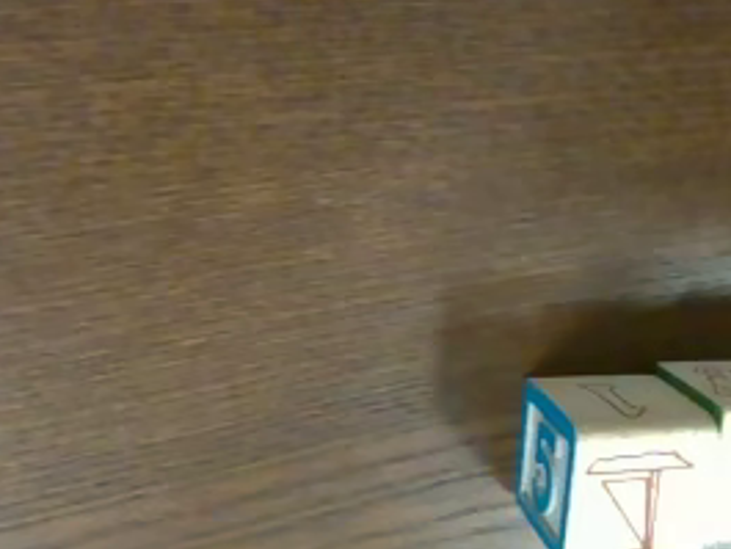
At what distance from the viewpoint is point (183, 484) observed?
186mm

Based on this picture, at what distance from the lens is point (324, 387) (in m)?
0.19

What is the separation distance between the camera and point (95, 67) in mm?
167

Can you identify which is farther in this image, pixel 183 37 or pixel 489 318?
pixel 489 318

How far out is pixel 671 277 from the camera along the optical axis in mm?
194

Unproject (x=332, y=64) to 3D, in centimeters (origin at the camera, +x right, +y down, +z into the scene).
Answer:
(-0.6, -4.0, 17.3)

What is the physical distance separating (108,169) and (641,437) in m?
0.11

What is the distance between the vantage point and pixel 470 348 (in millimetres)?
190

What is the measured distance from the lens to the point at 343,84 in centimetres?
17.4

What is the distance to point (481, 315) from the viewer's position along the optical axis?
0.619ft

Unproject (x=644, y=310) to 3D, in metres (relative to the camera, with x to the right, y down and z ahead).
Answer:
(0.062, 0.008, 0.195)

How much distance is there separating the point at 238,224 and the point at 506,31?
2.55 inches

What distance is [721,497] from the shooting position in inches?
6.80

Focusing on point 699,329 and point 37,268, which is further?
point 699,329

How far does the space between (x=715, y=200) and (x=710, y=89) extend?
2.4 cm

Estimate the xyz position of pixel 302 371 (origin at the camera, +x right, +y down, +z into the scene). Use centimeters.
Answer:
(-1.3, 2.0, 18.5)

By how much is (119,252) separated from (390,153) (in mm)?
55

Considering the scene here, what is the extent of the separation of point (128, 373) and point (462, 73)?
88 millimetres

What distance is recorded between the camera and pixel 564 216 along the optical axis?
0.614 feet

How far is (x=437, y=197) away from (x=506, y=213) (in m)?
0.01
